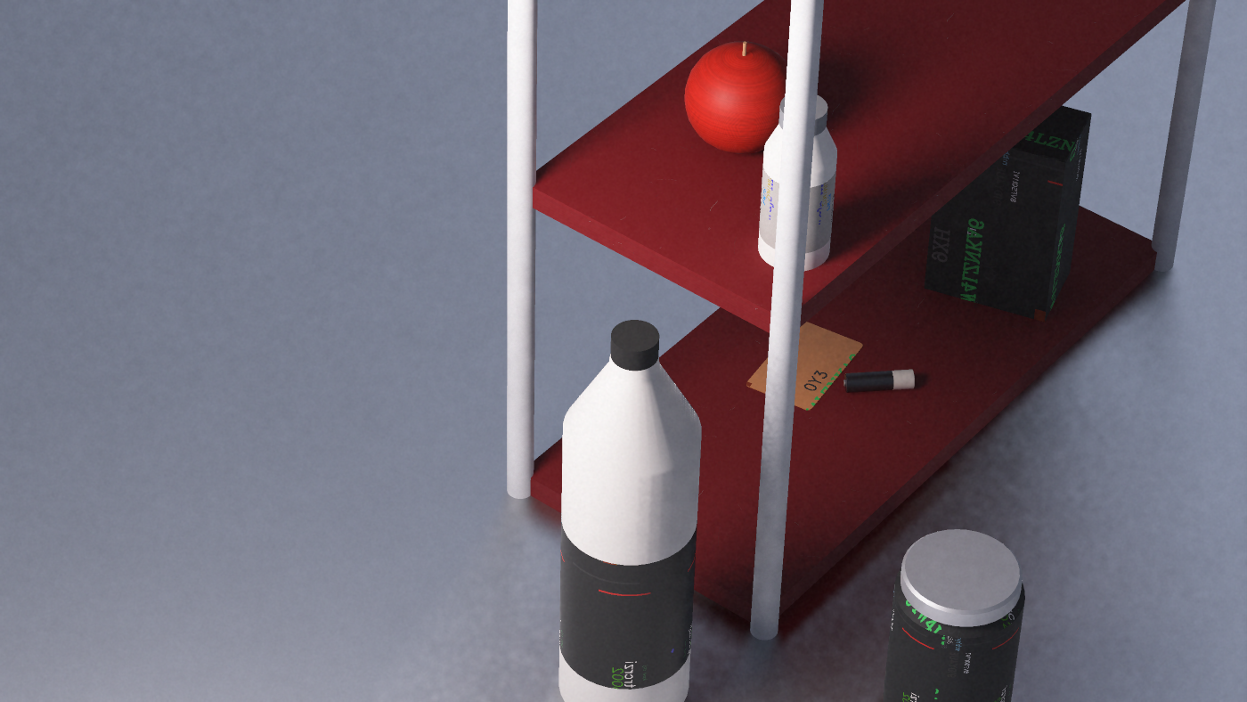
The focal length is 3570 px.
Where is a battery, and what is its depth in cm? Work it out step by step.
Position in the image: (879, 380)
Edge pixels: (843, 383), (914, 378)
Span in pixels = √((914 - 843)² + (383 - 378)²) = 71 px
Real span ≈ 5.2 cm
Depth = focal length × real span / span in pixels = 3570 × 5.2 / 71 = 261.5 cm
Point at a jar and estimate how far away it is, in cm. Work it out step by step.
Position in the image: (955, 621)
Edge pixels: (891, 612), (1021, 625)
Span in pixels = √((1021 - 891)² + (625 - 612)²) = 131 px
Real span ≈ 8.4 cm
Depth = focal length × real span / span in pixels = 3570 × 8.4 / 131 = 228.9 cm
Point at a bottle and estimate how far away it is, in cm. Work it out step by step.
Position in the image: (628, 529)
Edge pixels: (561, 510), (696, 512)
Span in pixels = √((696 - 561)² + (512 - 510)²) = 135 px
Real span ≈ 8.6 cm
Depth = focal length × real span / span in pixels = 3570 × 8.6 / 135 = 227.4 cm
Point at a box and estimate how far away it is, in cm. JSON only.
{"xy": [1014, 223], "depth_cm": 262.7}
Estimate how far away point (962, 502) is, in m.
2.553
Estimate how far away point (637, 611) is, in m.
2.307
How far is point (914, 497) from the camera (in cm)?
255.6
